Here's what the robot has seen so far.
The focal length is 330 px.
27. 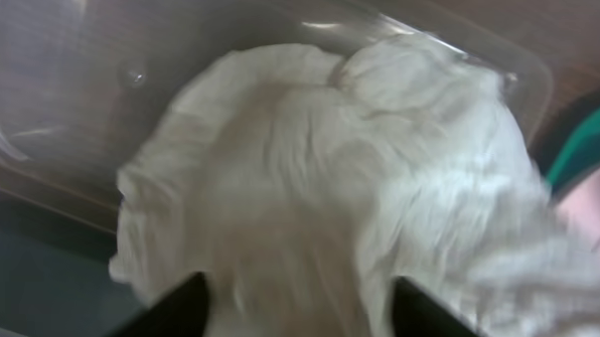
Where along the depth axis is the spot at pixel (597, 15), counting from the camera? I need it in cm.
Depth: 18.5 cm.
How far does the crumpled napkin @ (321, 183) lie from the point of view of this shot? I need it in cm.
It's about 12.5 cm away.
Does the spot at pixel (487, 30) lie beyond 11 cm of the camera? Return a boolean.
true
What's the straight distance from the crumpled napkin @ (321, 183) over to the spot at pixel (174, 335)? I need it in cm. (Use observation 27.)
Estimated: 7.3 cm.
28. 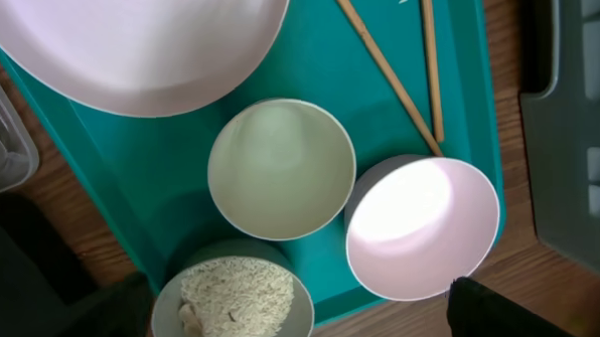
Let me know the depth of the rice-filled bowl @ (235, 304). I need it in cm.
Its depth is about 27.3 cm.
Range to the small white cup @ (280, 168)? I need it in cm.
About 25.1 cm.
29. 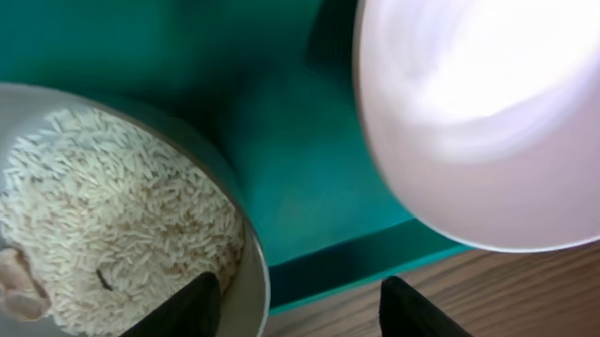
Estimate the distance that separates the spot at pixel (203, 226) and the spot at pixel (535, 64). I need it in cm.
I get 14.0 cm.
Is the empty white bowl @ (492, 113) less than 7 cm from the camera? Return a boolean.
false
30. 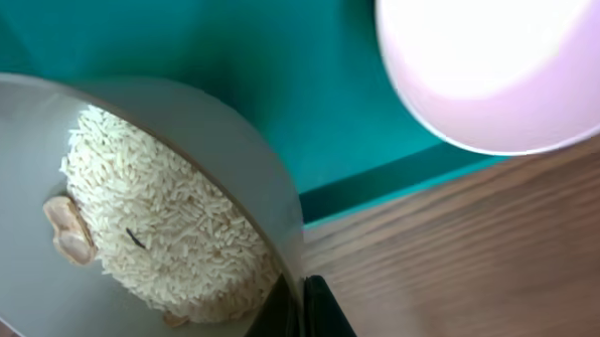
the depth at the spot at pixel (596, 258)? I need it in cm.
It's 22.2 cm away.
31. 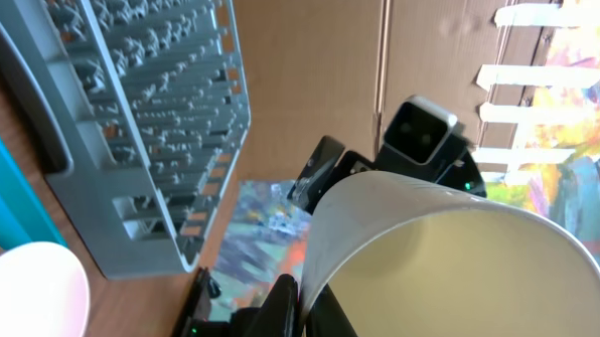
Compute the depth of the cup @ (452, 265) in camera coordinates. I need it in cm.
Its depth is about 11.5 cm.
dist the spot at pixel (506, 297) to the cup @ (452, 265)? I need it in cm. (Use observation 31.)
They're about 2.1 cm apart.
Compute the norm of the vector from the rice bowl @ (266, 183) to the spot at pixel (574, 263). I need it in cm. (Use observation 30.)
Approximately 25.0 cm.
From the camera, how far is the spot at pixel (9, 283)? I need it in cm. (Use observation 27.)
It's roughly 21.5 cm from the lens.
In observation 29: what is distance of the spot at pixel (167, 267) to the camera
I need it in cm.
Maybe 12.9 cm.
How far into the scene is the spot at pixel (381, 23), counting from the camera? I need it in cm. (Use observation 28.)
I'd estimate 22.8 cm.
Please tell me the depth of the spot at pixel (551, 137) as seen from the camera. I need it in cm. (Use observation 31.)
The spot at pixel (551, 137) sits about 99.1 cm away.
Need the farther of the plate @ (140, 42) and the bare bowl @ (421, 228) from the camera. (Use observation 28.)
It would be the bare bowl.
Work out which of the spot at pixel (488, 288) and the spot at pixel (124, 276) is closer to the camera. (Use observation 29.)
The closer one is the spot at pixel (124, 276).
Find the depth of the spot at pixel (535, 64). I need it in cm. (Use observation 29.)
That's 12.0 cm.
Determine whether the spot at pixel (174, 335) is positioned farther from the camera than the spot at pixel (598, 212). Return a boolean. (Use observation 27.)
false
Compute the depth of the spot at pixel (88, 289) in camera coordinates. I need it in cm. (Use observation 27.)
Somewhere near 21.6 cm.
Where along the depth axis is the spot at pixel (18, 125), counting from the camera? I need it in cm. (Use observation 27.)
Somewhere near 19.5 cm.
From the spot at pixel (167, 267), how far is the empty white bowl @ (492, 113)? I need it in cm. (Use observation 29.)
14.2 cm
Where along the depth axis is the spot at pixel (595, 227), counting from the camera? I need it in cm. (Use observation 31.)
The spot at pixel (595, 227) sits about 116.4 cm away.
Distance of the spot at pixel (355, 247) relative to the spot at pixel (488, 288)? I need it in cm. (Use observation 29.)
Best guess: 8.5 cm.
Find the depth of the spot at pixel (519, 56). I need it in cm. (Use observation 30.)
Approximately 15.3 cm.
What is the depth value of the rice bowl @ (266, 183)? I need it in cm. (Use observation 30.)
About 8.9 cm.
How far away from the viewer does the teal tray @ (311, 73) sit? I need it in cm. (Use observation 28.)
I'd estimate 23.4 cm.
